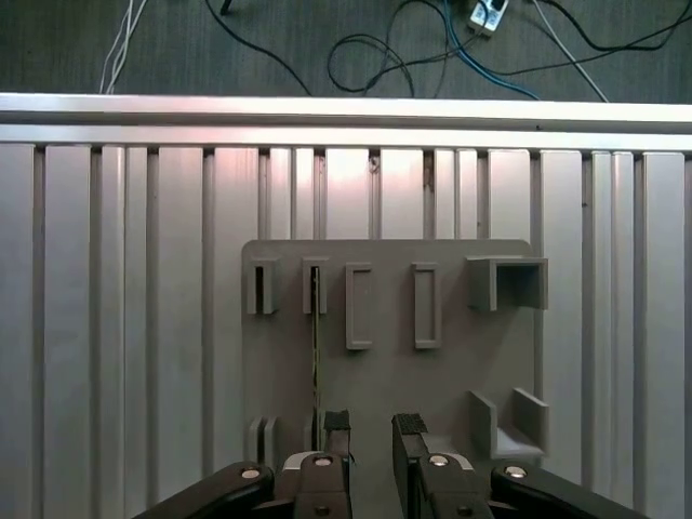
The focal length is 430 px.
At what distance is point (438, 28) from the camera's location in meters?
1.153

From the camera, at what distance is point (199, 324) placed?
0.997 ft

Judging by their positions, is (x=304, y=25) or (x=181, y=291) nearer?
(x=181, y=291)

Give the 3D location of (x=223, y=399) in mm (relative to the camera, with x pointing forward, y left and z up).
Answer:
(303, 86, -95)

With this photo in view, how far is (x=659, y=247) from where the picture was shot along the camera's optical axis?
1.040 ft

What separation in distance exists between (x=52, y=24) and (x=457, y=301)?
1370 millimetres

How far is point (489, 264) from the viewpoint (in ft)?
0.877

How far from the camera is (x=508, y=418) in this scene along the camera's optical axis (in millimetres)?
301

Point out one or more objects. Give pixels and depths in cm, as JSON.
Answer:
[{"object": "grey fixture tray", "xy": [454, 378], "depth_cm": 30.3}, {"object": "slatted aluminium table", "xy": [131, 325], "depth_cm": 30.2}]

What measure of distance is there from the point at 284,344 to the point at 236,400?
0.054 m

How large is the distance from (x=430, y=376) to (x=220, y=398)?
0.150m

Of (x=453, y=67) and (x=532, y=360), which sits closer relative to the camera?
(x=532, y=360)

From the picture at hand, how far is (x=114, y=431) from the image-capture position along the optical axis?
0.986 feet

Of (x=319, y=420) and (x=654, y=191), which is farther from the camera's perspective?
(x=654, y=191)

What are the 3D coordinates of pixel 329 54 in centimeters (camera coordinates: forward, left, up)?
(114.2, 4.0, 56.6)

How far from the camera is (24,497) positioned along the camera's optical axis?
0.978ft

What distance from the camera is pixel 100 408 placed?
30.1 centimetres

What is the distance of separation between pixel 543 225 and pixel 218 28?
112.6cm
